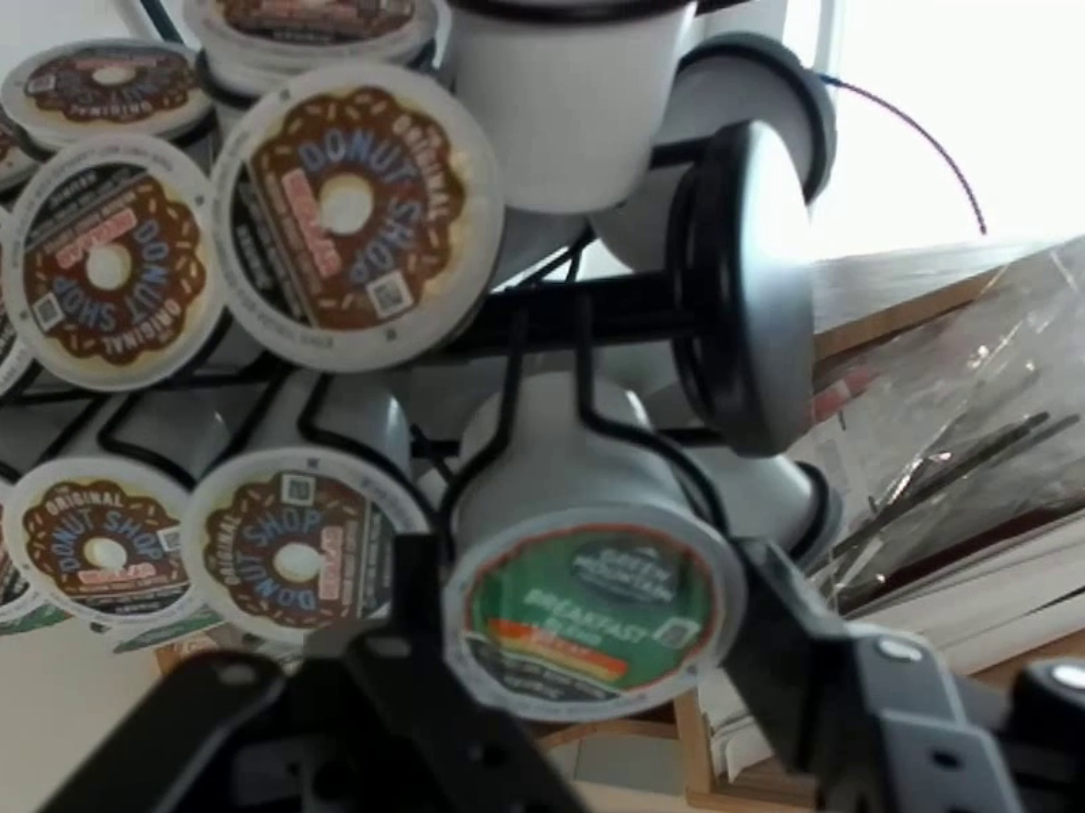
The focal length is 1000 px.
The estimated width of the container seen at x=356, y=154 is 0.047 m.
